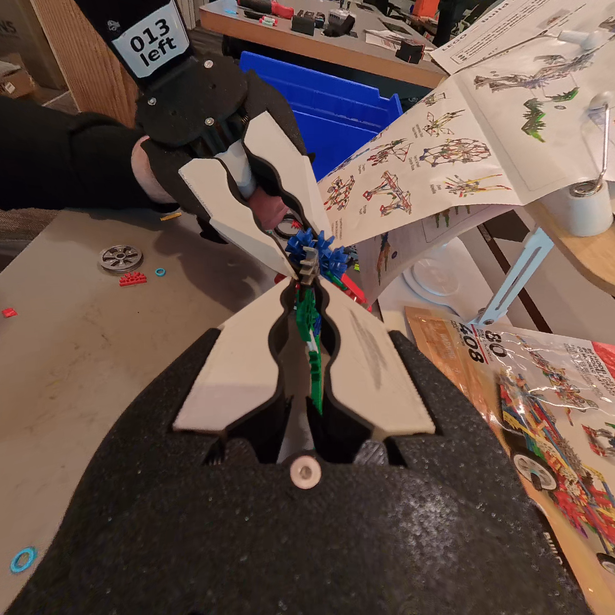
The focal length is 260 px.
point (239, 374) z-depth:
7.8cm
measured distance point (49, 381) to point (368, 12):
203.8cm
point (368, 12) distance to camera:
134.9cm
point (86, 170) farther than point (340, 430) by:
19.4cm
